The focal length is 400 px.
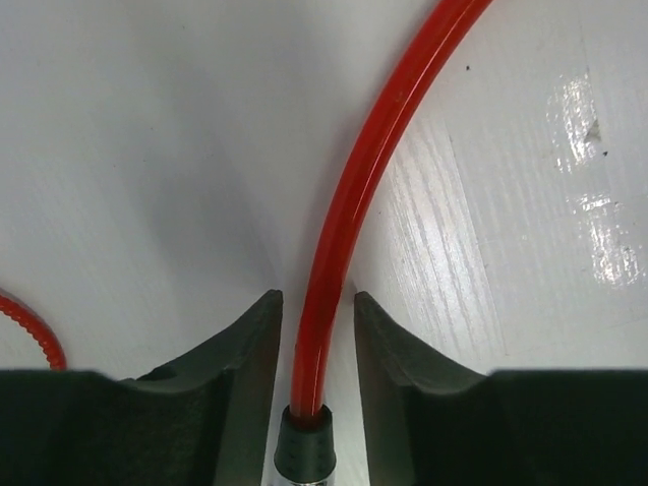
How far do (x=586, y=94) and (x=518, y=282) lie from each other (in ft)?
0.219

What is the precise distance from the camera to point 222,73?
0.436 feet

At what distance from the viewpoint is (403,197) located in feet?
0.459

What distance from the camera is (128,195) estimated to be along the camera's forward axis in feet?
0.478

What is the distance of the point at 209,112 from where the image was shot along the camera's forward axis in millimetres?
136

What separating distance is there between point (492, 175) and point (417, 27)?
5.4 cm

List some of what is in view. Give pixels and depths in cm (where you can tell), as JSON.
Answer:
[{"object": "glossy red plastic-coated cable", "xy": [349, 192]}, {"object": "black ferrule", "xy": [305, 428], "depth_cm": 14.8}]

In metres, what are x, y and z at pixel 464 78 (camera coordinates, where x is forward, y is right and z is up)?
(0.129, 0.046, 0.054)

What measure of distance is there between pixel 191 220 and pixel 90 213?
3.9 cm

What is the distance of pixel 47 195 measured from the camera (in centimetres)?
14.7

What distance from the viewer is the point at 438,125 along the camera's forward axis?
0.133m

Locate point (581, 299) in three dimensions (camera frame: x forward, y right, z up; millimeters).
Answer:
(145, 96, -21)

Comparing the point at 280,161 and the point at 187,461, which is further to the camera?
the point at 280,161

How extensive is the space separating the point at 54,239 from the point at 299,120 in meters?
0.105

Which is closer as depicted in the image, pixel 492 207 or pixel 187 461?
pixel 187 461

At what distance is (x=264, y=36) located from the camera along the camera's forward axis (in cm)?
12.9

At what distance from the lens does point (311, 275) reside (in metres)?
0.141
